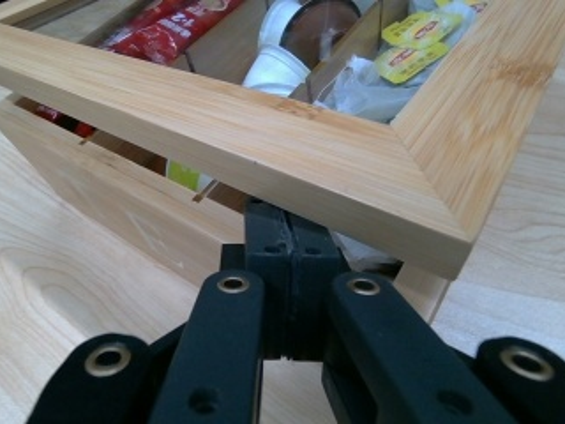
Seen from the camera, the spot at (338, 34) lies at a depth of 20.2 cm.
Seen from the camera, the spot at (414, 45) lies at a depth of 19.3 cm.
The offset in depth of the spot at (97, 108) relative to the spot at (331, 366) is 3.3 cm.
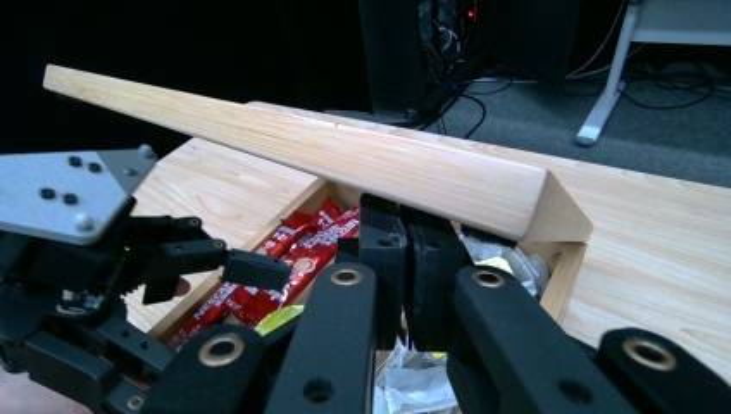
Seen from the camera, the spot at (128, 276) lies at a depth of 19.5 cm.
Seen from the camera, the spot at (488, 35) lies at a depth of 182.9 cm.
The offset in depth of the spot at (23, 209) relative to the spot at (359, 280) is 6.7 cm.
